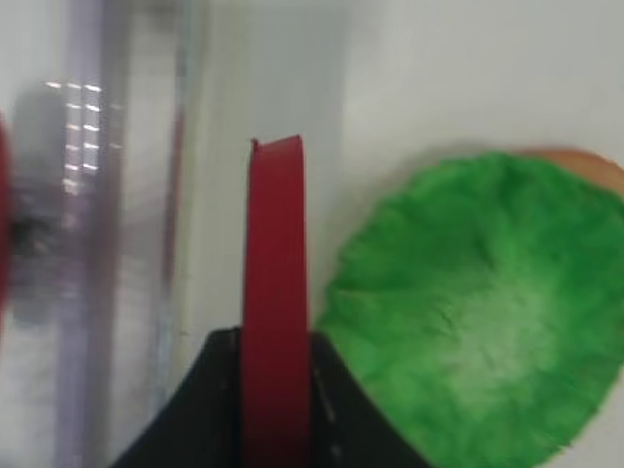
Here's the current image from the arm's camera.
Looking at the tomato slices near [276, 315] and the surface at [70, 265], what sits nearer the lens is the tomato slices near [276, 315].
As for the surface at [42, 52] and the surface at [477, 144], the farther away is the surface at [477, 144].
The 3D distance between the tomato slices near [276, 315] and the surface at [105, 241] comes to 5 inches.
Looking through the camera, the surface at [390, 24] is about 9 inches away.
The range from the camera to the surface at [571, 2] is 9 inches.
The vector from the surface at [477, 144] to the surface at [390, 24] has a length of 2 inches.
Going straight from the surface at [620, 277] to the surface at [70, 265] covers 7 inches.
